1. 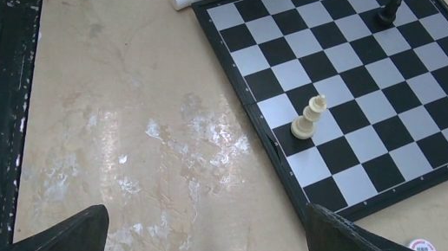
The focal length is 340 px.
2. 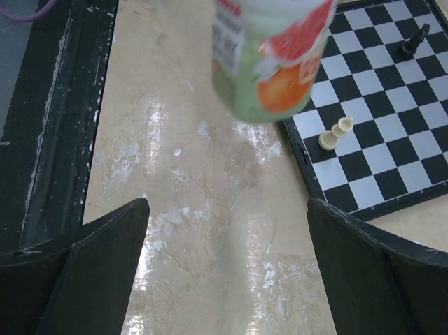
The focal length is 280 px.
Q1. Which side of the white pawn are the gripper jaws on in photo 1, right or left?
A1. left

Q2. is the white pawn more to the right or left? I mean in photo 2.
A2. right

